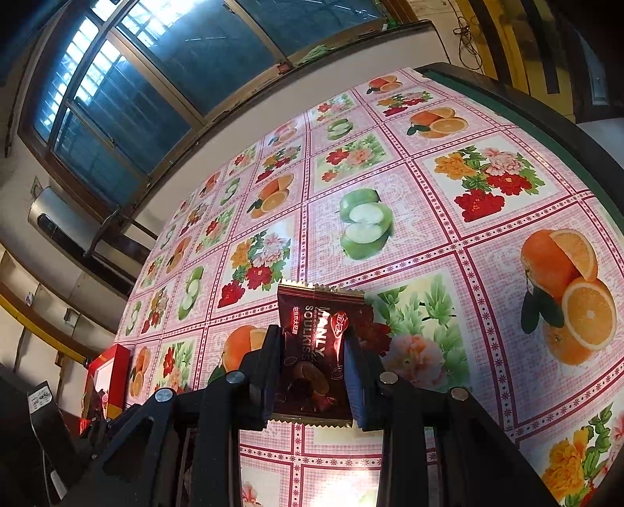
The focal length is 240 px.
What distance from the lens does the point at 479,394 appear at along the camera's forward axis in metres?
0.086

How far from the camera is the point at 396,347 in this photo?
0.128 meters

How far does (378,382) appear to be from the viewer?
2.85 inches

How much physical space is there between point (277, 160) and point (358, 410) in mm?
424

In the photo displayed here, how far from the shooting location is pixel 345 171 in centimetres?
26.1

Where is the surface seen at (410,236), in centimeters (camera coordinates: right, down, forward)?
(7.5, -2.4, 16.5)

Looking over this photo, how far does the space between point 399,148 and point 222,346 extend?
10.96 inches

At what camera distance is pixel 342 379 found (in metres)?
0.099

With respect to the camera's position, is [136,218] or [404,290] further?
[136,218]

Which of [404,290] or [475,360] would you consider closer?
[475,360]

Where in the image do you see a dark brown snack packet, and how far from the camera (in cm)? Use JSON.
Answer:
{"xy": [314, 347], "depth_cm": 10.6}

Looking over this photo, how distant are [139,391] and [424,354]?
0.372 meters

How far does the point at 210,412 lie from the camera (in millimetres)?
56

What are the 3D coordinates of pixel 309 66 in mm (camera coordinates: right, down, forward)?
(4, -958, 836)

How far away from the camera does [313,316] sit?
0.114 m

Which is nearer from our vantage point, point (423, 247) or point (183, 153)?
point (423, 247)

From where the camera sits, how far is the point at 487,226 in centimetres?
13.0

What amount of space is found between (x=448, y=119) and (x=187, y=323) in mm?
411
